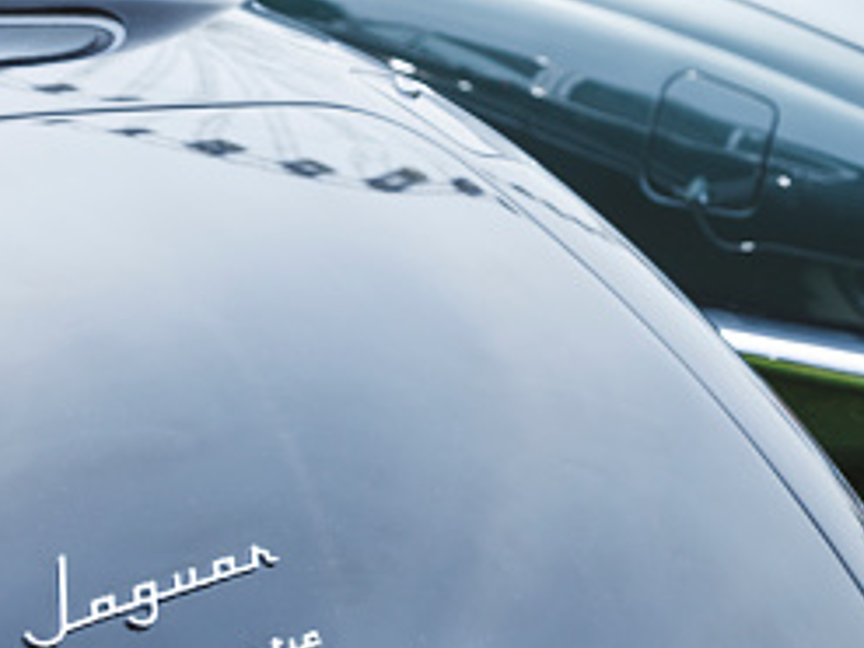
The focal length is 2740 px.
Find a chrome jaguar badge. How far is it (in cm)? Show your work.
Location: (141, 597)
Endpoints: (22, 635), (278, 558)
Apparent span = √((278 - 22)² + (635 - 558)²) = 267 px
Physical span ≈ 16.0 cm
Depth = focal length · physical span / apparent span = 2740 · 16.0 / 267 = 164.2 cm
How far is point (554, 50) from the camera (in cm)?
291.8
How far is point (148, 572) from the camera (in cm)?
165.4
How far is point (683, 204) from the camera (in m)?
2.857
